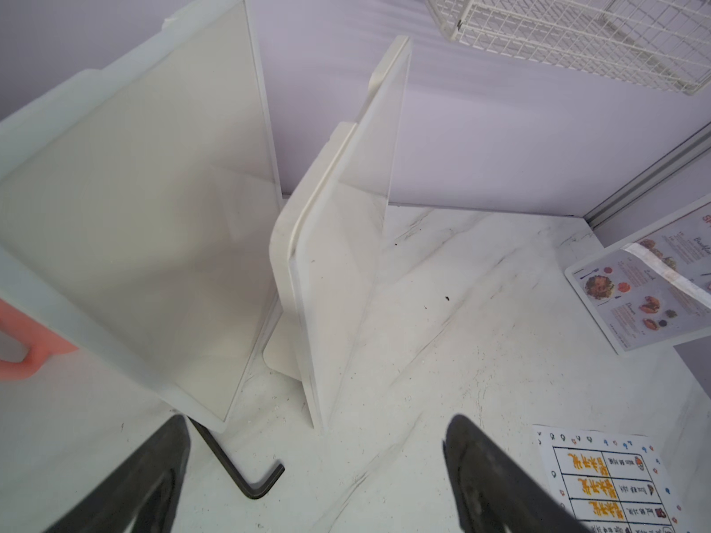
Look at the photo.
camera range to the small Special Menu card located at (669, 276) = 0.531 metres.
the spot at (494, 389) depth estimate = 0.455 metres.
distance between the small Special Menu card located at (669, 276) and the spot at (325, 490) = 0.603 metres.
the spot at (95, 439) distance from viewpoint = 0.272 metres.
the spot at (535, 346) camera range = 0.520 metres.
